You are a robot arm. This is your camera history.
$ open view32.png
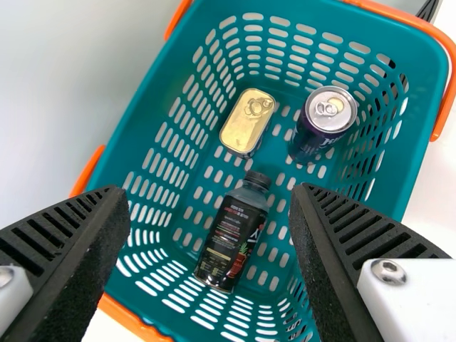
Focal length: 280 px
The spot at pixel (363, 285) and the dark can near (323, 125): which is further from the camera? the dark can near (323, 125)
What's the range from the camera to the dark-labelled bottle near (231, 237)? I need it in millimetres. 359 mm
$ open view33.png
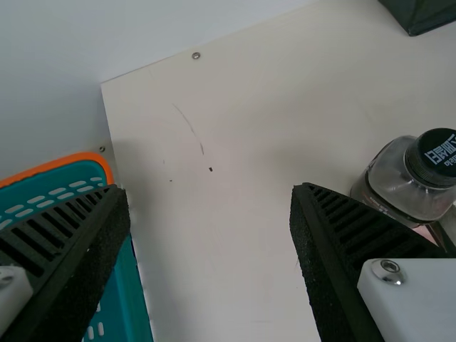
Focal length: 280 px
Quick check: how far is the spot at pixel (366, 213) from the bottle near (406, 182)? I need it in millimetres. 139 mm
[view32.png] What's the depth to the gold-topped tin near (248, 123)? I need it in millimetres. 412 mm
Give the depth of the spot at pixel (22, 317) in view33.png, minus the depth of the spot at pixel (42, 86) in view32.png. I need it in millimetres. -296 mm
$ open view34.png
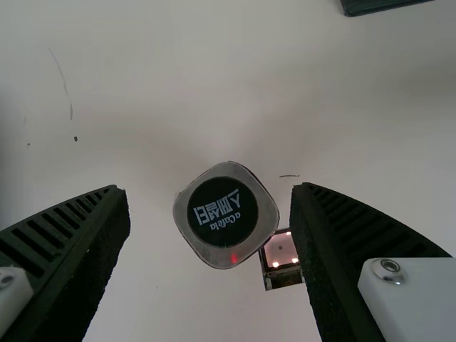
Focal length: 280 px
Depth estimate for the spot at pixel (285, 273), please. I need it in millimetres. 299 mm
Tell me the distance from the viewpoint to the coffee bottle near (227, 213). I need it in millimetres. 147 mm
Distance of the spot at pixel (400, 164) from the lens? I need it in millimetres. 314 mm
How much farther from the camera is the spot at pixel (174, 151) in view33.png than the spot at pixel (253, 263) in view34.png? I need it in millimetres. 103 mm
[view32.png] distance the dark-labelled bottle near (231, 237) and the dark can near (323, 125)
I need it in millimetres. 178 mm
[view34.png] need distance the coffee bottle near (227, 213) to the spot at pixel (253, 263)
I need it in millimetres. 176 mm
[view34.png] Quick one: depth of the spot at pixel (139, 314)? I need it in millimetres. 296 mm
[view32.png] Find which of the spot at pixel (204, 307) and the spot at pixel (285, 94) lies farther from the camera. the spot at pixel (285, 94)
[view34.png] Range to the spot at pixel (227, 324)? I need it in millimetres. 292 mm
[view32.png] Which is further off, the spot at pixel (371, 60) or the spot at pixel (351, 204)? the spot at pixel (371, 60)
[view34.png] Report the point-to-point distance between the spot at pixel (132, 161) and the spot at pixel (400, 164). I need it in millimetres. 309 mm
